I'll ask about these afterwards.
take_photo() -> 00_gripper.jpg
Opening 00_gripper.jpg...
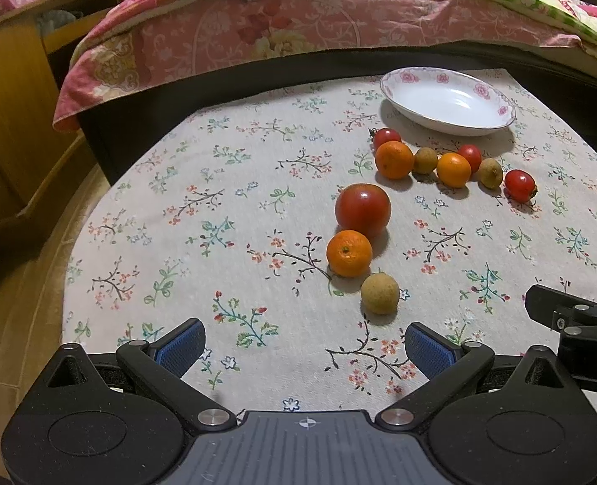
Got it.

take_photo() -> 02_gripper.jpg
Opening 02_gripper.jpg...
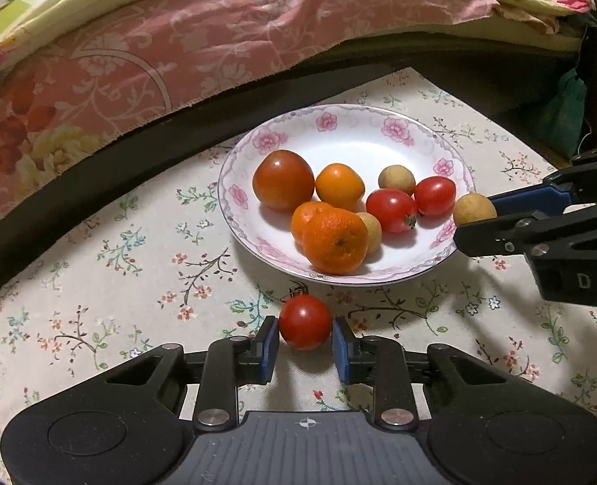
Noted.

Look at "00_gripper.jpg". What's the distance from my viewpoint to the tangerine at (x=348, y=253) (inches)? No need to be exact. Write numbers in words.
eight inches
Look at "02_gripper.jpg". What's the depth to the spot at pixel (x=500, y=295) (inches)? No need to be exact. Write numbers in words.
seven inches
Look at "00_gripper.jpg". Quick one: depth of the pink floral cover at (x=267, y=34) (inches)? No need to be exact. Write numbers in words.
fourteen inches
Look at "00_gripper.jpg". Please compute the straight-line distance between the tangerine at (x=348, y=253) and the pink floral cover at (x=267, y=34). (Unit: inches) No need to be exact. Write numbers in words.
fourteen inches
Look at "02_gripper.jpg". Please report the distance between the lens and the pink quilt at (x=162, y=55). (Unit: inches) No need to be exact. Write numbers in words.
eight inches
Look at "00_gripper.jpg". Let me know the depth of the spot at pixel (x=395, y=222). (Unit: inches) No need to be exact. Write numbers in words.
ten inches
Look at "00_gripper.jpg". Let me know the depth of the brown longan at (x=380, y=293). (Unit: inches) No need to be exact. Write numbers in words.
seven inches
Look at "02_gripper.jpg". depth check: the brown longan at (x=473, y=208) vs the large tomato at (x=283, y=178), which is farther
the large tomato
